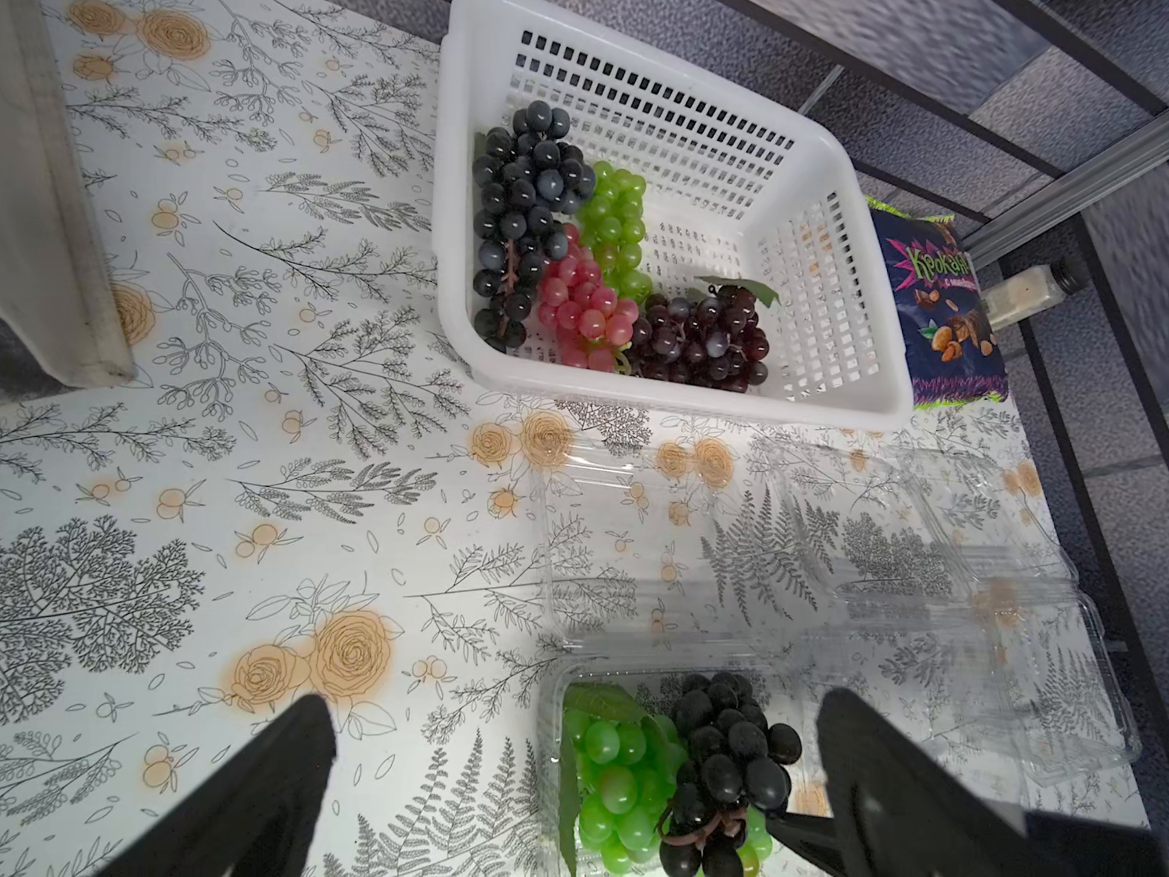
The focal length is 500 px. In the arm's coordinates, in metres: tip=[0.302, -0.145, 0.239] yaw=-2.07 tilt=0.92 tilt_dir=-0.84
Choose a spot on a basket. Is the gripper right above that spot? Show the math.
Basket: at (813, 311)
Spot straight below the gripper: (411, 666)
Error right in the picture ≈ 0.300 m
Error up in the picture ≈ 0.262 m
Picture right, in the arm's axes = (cos(yaw), sin(yaw)) = (cos(-2.07), sin(-2.07)) = (-0.479, -0.878)
Picture up, in the arm's axes = (-sin(yaw), cos(yaw)) = (0.878, -0.479)
Move = error right * picture right + error up * picture up = 0.300 * (-0.479, -0.878) + 0.262 * (0.878, -0.479) = (0.086, -0.389) m
New position = tip + move = (0.302, -0.145) + (0.086, -0.389) = (0.388, -0.534) m
Length of the move = sqrt(0.086^2 + (-0.389)^2) = 0.398 m
Lined up (within 0.02 m)? 0.398 >= 0.02, so no
